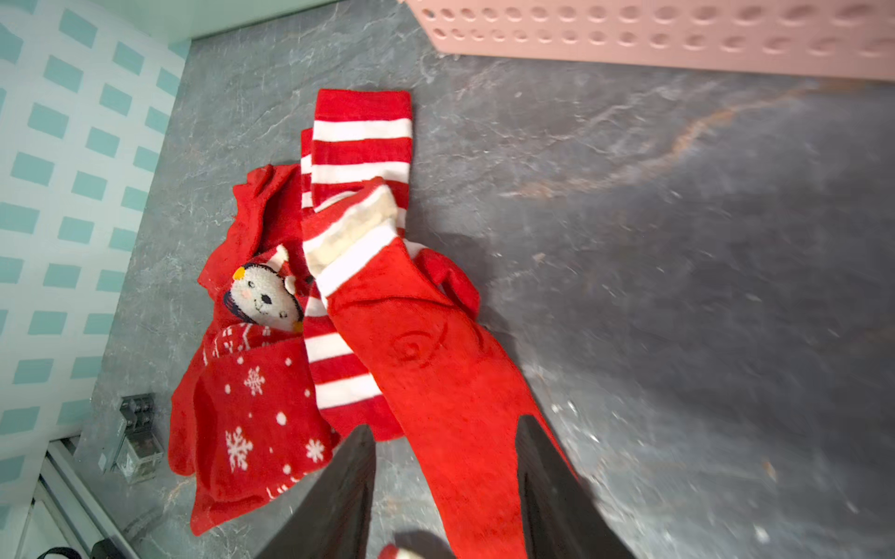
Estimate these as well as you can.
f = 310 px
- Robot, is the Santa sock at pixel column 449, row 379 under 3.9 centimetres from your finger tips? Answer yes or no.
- No
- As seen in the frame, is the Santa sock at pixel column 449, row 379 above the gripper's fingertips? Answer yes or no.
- Yes
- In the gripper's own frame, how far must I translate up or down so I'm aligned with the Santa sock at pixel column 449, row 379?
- 5.4 centimetres down
